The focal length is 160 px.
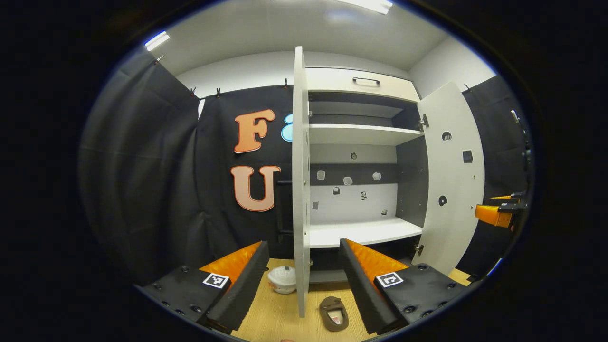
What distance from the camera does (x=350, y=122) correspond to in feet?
2.581

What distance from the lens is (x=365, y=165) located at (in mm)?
785

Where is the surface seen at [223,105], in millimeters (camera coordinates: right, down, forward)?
(-651, -633, 1006)

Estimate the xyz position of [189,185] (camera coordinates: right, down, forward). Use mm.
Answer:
(-760, 93, 808)

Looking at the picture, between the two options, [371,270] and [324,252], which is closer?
[371,270]

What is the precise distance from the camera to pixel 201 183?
2.905 feet

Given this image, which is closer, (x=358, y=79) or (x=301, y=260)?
(x=301, y=260)

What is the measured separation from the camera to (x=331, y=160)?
0.791 m

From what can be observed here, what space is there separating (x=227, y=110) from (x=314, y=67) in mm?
806

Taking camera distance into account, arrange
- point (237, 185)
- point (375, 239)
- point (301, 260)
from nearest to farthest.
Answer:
point (301, 260) < point (375, 239) < point (237, 185)

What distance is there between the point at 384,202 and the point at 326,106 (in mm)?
675

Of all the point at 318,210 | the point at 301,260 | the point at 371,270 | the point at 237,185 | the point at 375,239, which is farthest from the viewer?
the point at 237,185

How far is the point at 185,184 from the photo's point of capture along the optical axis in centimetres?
77.5

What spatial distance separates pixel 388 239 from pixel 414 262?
247 mm

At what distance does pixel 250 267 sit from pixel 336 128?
1.814ft

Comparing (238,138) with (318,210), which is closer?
(318,210)

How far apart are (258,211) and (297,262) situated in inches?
29.97

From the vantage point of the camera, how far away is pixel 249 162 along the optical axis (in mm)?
951

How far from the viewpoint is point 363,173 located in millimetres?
784

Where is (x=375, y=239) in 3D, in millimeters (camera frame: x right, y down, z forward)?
(264, 270, 460)

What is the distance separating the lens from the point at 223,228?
924 mm

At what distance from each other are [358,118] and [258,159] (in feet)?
2.240

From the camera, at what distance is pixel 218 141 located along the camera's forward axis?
3.193 feet
